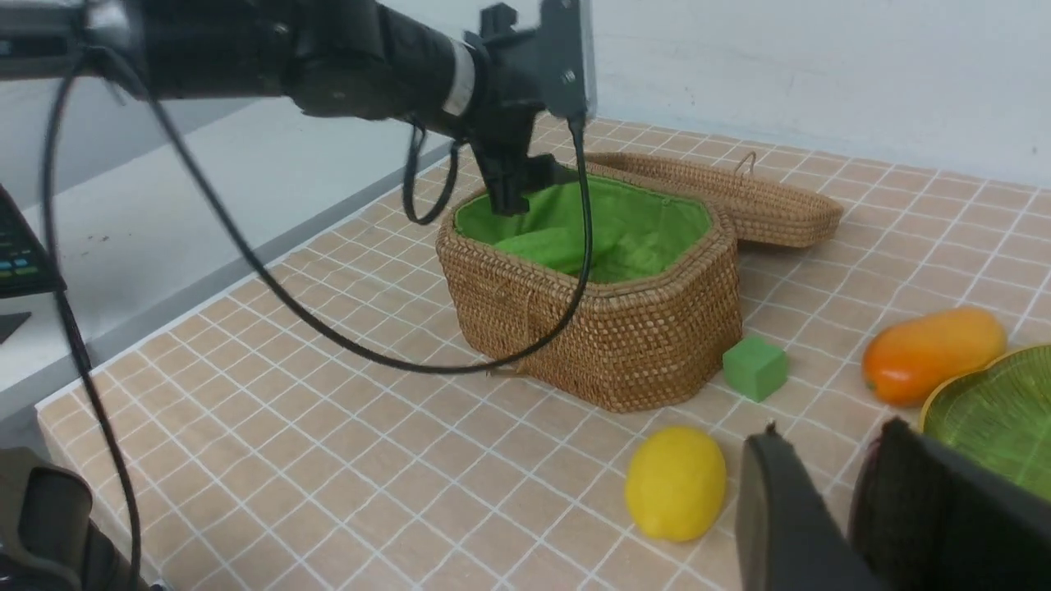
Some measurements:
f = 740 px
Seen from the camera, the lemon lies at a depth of 49 cm.
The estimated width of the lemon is 7 cm.
